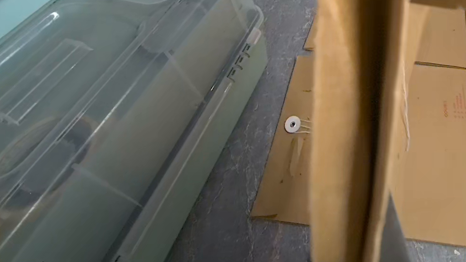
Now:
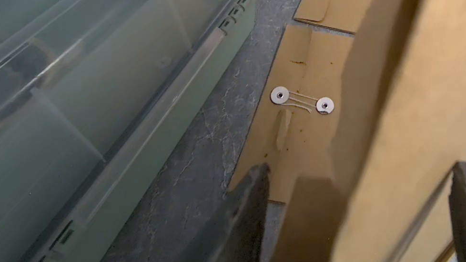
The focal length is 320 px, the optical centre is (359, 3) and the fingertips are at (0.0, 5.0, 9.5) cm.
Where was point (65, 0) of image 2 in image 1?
[97, 83]
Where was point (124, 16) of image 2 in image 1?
[143, 87]
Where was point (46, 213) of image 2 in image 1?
[99, 252]
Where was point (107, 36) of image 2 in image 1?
[129, 108]
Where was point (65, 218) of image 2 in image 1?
[114, 255]
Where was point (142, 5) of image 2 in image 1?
[155, 76]
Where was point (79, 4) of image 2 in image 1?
[107, 84]
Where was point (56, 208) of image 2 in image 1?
[106, 248]
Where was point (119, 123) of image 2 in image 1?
[149, 173]
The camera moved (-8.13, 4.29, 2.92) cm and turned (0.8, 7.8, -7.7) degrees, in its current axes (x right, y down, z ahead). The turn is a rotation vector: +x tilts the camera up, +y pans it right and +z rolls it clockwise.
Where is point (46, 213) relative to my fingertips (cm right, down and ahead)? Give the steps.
In image 1: (99, 252)
Lens distortion: small
With the camera's turn undone = (99, 252) rotated by (-0.8, -7.8, 7.7) degrees = (-25, 250)
Disparity in x = -25 - 46 = -71 px
Pixels from centre = -25 - 359 = -384 px
Depth = (focal length × move right - pixels from centre × move ahead) / disparity = (320 × (-8.13) - (-384) × 2.92) / (-71) = (-2601.6 - (-1121.28)) / (-71) = -1480.32 / (-71) = 20.8 cm
Right of the camera ≈ -20.4 cm
Down from the camera ≈ 12.8 cm
From the fingertips = (right, down, depth) - fingertips = (-20.4, 12.8, 20.8) - (0.0, 5.0, 9.5) = (-20.4, 7.8, 11.3) cm
Between the fingers? no
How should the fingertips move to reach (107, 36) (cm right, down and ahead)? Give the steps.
In image 1: (129, 108)
Lens distortion: small
With the camera's turn undone = (129, 108) rotated by (-0.8, -7.8, 7.7) degrees = (39, 87)
Disparity in x = 39 - 107 = -68 px
Pixels from centre = 39 - 359 = -320 px
Depth = (focal length × move right - pixels from centre × move ahead) / disparity = (320 × (-8.13) - (-320) × 2.92) / (-68) = (-2601.6 - (-934.4)) / (-68) = -1667.2 / (-68) = 24.5 cm
Right of the camera = (x - centre x) × depth / focal length = (107 - 359) × 24.5 / 320 = -19.3 cm
Down from the camera = (y - centre y) × depth / focal length = (36 - 3) × 24.5 / 320 = 2.5 cm
From the fingertips = (right, down, depth) - fingertips = (-19.3, 2.5, 24.5) - (0.0, 5.0, 9.5) = (-19.3, -2.5, 15.0) cm
Between the fingers? no
